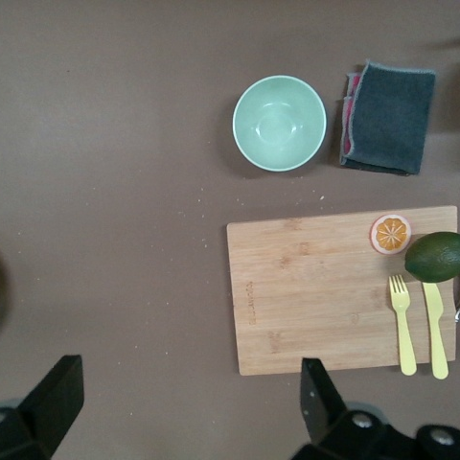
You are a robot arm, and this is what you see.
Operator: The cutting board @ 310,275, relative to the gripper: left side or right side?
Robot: right
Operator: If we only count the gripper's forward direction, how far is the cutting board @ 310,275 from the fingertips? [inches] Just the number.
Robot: 14.8
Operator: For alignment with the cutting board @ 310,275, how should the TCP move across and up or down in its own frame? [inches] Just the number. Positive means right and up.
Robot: [5.8, -1.9]
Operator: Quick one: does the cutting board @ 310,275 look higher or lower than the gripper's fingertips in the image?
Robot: higher
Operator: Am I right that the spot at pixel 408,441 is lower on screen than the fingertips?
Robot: yes
